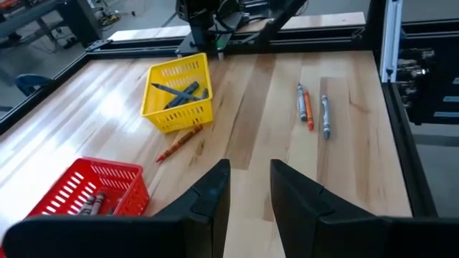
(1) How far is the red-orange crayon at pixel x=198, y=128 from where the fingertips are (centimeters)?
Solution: approximately 28.3 cm
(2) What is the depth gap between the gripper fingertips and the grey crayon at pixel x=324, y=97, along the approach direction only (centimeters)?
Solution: approximately 28.1 cm
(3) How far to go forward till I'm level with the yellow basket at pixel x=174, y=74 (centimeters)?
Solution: approximately 37.9 cm
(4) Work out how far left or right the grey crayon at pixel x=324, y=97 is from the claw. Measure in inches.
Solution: right: 5.6 in
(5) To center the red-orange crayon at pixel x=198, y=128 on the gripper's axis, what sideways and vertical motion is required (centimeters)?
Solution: left: 6.5 cm, down: 7.2 cm
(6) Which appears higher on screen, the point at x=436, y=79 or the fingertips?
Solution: the point at x=436, y=79
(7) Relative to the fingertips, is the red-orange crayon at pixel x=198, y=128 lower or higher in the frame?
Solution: higher
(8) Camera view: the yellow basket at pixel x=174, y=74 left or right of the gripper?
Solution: left
